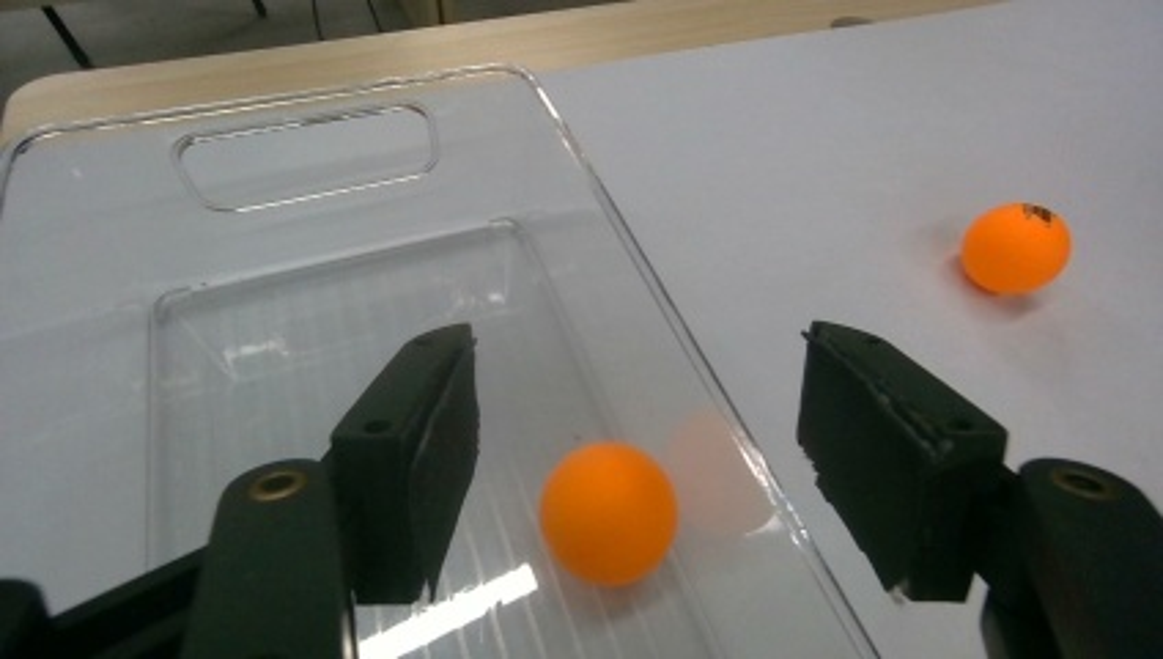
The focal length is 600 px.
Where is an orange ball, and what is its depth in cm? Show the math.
Location: (607, 495)
Edge pixels: (608, 443), (608, 583)
Apparent span = 583 − 443 = 140 px
Actual span ≈ 3.9 cm
Distance from the camera = focal length × actual span / apparent span = 600 × 3.9 / 140 = 16.7 cm
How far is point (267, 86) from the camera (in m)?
0.35
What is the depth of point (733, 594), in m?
0.19
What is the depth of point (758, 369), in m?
0.24
